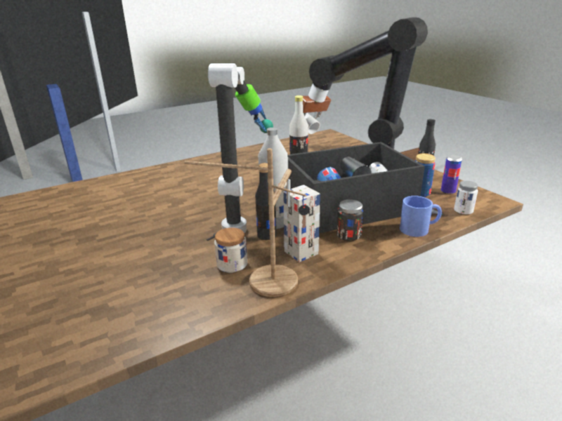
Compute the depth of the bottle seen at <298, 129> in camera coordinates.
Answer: Roughly 1.68 metres
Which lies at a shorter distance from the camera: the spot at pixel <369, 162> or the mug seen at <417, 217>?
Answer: The mug seen at <417, 217>
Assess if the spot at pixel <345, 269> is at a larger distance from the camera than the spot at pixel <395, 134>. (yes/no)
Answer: No
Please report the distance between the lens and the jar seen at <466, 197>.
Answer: Roughly 1.37 metres
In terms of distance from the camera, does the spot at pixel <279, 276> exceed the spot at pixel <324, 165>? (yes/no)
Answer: No
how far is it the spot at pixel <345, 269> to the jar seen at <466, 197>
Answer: Roughly 0.53 metres
